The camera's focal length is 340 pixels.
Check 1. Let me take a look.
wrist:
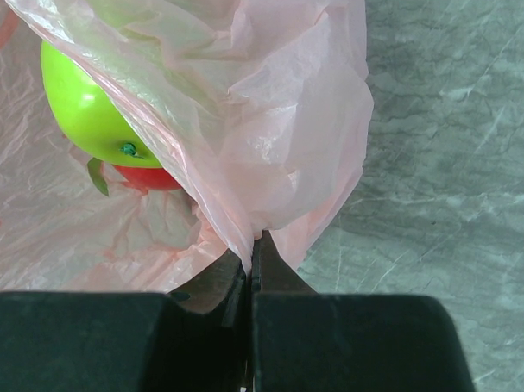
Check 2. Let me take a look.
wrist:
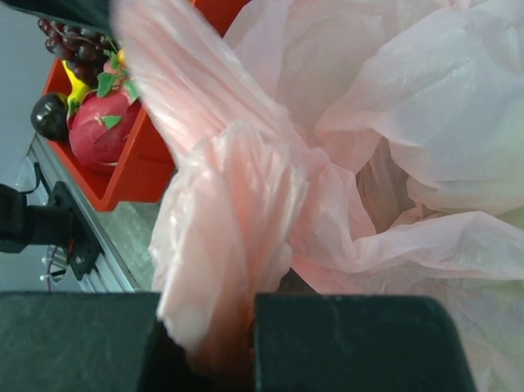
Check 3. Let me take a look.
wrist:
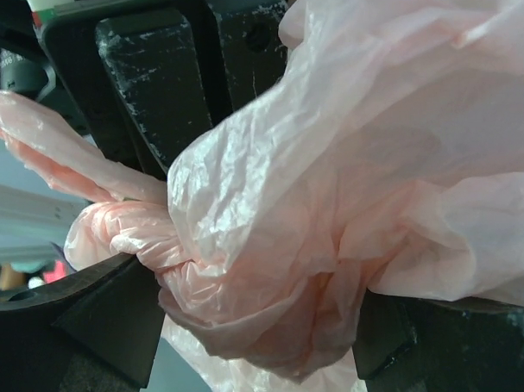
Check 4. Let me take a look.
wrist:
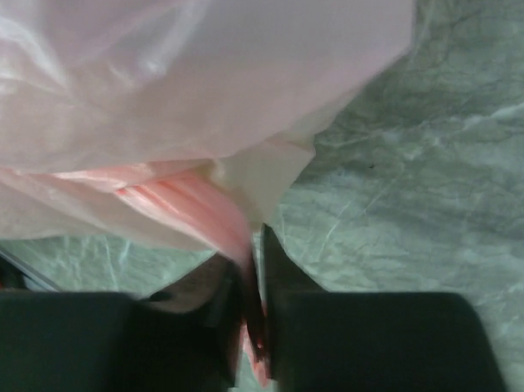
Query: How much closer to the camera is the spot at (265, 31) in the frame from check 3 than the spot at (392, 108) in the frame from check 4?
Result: 7.6 centimetres
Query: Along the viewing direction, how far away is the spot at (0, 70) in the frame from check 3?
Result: 18.6 centimetres
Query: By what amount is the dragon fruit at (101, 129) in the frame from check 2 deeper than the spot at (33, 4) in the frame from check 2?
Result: 23.0 centimetres
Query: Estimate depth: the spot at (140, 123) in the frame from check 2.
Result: 34.7 centimetres
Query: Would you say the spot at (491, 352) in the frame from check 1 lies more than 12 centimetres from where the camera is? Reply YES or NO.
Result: YES
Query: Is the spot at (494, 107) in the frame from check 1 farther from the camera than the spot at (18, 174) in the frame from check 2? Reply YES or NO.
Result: NO
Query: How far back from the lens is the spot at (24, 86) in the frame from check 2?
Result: 66.9 centimetres
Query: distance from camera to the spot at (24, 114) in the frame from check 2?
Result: 69.7 centimetres
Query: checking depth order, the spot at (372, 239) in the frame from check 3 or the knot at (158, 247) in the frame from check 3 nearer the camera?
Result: the spot at (372, 239) in the frame from check 3
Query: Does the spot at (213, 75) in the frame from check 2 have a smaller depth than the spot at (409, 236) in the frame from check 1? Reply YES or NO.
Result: YES
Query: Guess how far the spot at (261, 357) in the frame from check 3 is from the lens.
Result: 9.3 centimetres
